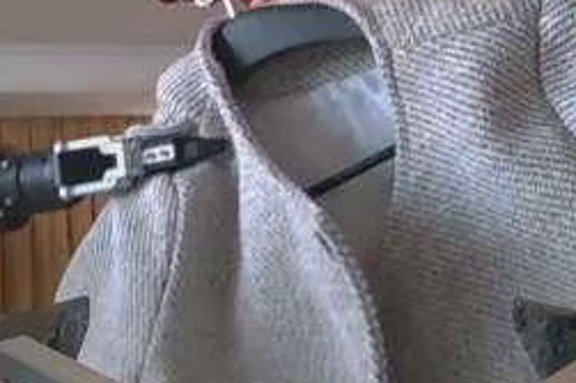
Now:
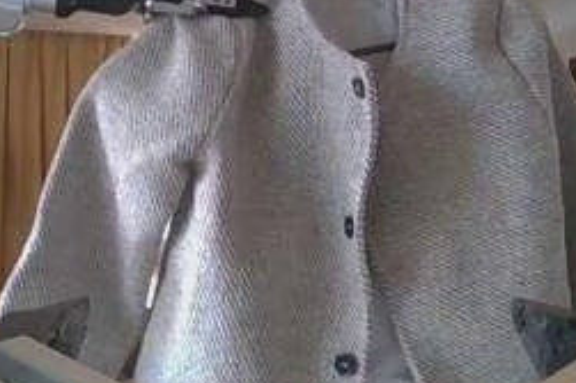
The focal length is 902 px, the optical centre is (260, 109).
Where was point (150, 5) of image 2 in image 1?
moved
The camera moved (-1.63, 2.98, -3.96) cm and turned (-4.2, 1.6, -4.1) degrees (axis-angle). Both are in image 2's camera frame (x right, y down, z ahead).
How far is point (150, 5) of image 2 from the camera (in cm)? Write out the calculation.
In image 1: it moved, so can't triangulate
Estimated depth: about 80.6 cm
